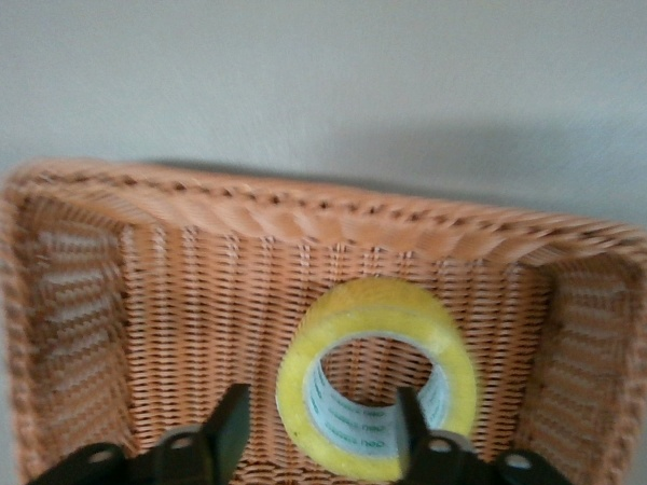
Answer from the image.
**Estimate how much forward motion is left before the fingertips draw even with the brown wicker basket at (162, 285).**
11.1 centimeters

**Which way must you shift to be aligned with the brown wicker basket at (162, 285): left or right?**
left

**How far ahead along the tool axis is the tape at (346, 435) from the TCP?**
7.9 centimeters

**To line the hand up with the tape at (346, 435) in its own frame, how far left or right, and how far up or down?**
0.9 centimeters to the right, 4.7 centimeters down

